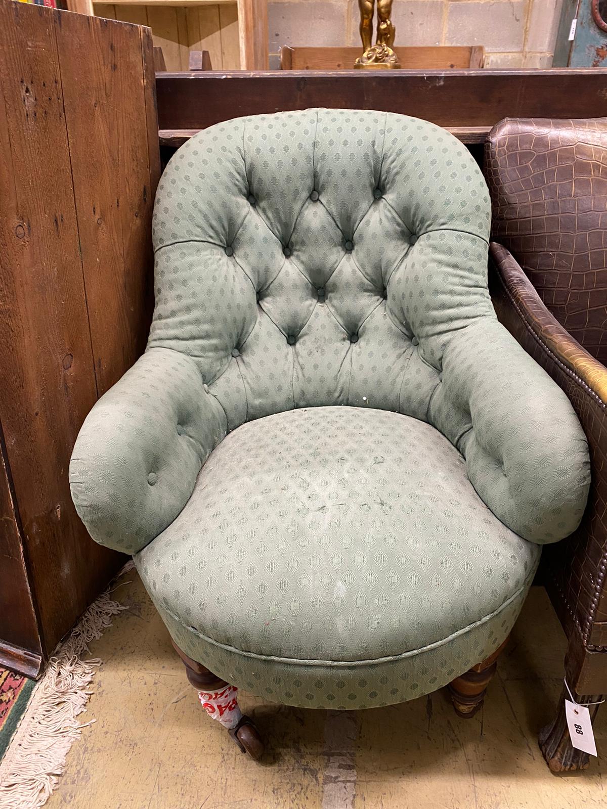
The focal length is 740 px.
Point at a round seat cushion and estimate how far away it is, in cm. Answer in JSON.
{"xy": [336, 562], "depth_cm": 89.8}
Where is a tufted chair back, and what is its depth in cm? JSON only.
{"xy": [326, 319], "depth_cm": 127.4}
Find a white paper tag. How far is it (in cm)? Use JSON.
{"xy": [580, 727], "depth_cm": 101.5}
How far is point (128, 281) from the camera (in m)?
1.269
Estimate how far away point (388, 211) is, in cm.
122.1
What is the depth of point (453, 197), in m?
1.169
